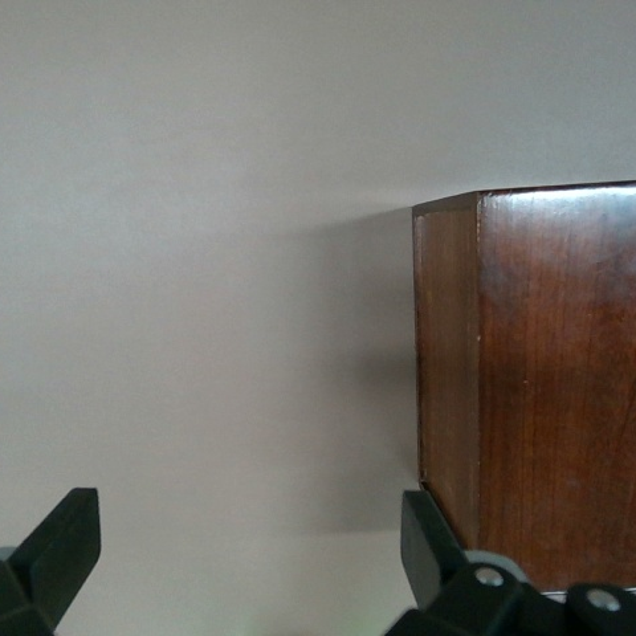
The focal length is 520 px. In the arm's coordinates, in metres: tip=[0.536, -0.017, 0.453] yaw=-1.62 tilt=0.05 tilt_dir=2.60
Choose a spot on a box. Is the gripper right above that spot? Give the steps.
Box: at (570, 384)
Going straight down, the gripper lands at: (282, 326)
Offset right in the picture ≈ 0.235 m
Offset up in the picture ≈ -0.023 m
Picture right, in the arm's axes = (cos(yaw), sin(yaw)) = (cos(-1.62), sin(-1.62)) = (-0.049, -0.999)
Picture up, in the arm's axes = (-sin(yaw), cos(yaw)) = (0.999, -0.049)
Move = offset right × picture right + offset up × picture up = 0.235 × (-0.049, -0.999) + (-0.023) × (0.999, -0.049) = (-0.034, -0.234) m
Target = tip + move = (0.536, -0.017) + (-0.034, -0.234) = (0.502, -0.251) m
Length of the move = √((-0.034)² + (-0.234)²) = 0.236 m
Lined up (within 0.02 m)? 0.236 ≥ 0.02, so no
